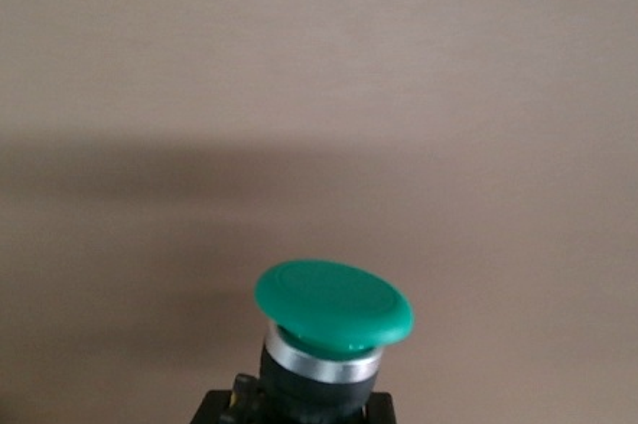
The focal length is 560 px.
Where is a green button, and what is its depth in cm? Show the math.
Location: (342, 313)
Edge pixels: (255, 295), (411, 324)
Apparent size = sqrt((411 - 255)^2 + (324 - 295)^2) = 159 px
Actual size ≈ 3.9 cm
Distance = focal length * actual size / apparent size = 560 * 3.9 / 159 = 13.7 cm
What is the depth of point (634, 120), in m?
0.308
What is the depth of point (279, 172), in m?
0.299
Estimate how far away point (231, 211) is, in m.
0.302
